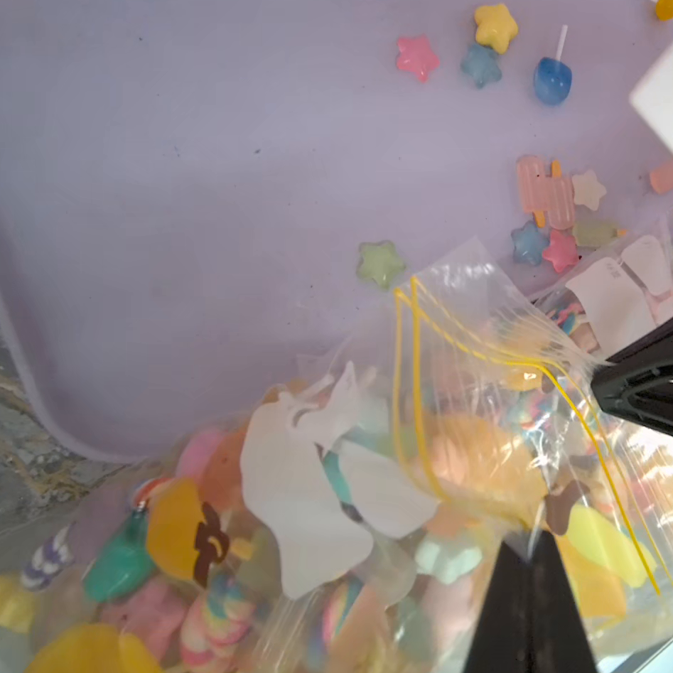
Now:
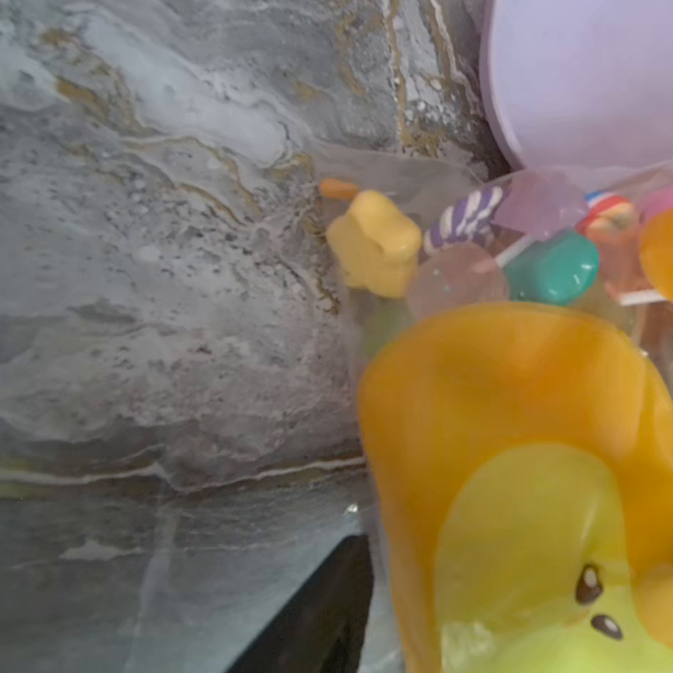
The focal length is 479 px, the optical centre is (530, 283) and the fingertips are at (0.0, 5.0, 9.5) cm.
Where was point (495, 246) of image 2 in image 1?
[77, 571]
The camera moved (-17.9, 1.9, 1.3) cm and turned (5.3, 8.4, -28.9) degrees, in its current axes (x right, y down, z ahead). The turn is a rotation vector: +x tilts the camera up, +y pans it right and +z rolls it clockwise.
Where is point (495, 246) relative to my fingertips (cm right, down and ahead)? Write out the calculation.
Match in image 1: (77, 571)
Lens distortion: small
Corrected for the turn = (77, 571) rotated by (-5.3, -8.4, 28.9) degrees = (-228, 352)
Parallax in x = -228 - 495 = -723 px
Pixels from centre = -228 - 530 = -758 px
Depth = (focal length * move right - pixels from centre * move ahead) / parallax = (479 * (-17.9) - (-758) * 1.3) / (-723) = (-8574.1 - (-985.4)) / (-723) = -7588.7 / (-723) = 10.5 cm
Right of the camera = (x - centre x) * depth / focal length = (495 - 530) * 10.5 / 479 = -0.8 cm
Down from the camera = (y - centre y) * depth / focal length = (246 - 283) * 10.5 / 479 = -0.8 cm
From the fingertips = (right, down, depth) - fingertips = (-0.8, -0.8, 10.5) - (0.0, 5.0, 9.5) = (-0.8, -5.8, 1.0) cm
Between the fingers? no
